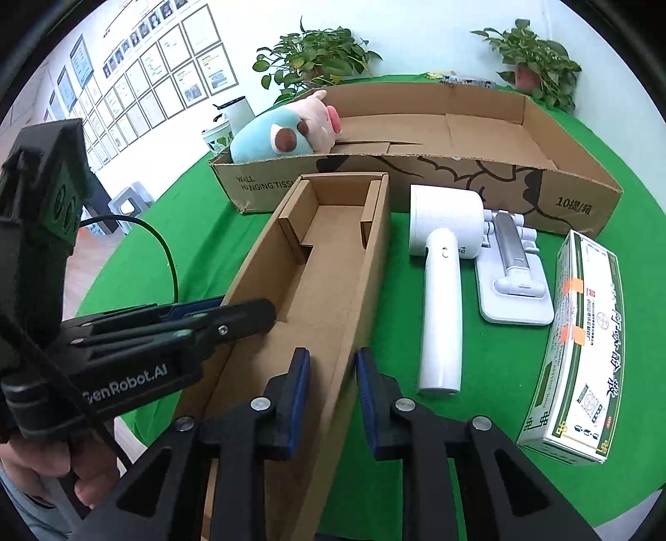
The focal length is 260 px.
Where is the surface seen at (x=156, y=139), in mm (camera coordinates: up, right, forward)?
(1278, -1506, 1503)

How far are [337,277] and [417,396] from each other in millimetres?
95

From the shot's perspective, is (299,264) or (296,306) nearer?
(296,306)

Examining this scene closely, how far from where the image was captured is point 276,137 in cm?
21.9

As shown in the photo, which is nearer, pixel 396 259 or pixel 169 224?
pixel 396 259

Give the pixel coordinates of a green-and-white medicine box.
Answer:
(583, 333)

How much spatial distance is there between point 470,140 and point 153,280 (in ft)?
1.64

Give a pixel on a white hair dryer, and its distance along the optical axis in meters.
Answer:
(441, 291), 0.148 meters

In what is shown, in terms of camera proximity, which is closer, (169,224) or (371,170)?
(371,170)

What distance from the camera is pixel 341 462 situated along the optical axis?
0.13 meters

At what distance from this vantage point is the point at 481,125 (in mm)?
342

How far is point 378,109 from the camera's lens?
1.390ft

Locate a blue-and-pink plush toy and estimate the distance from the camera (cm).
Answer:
(283, 133), 21.6 cm

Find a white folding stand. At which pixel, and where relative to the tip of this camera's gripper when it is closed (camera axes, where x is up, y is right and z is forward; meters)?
(512, 271), offset (0.051, 0.132, 0.028)

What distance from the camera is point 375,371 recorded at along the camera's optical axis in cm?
9.8

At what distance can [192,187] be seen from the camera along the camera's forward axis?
42.1cm

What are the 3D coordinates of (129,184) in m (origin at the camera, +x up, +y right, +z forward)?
(1.218, -2.369, 2.074)

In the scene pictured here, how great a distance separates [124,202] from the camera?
2046mm

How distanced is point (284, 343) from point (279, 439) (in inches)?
3.30

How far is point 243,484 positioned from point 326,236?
180 mm

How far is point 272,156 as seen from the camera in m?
0.24
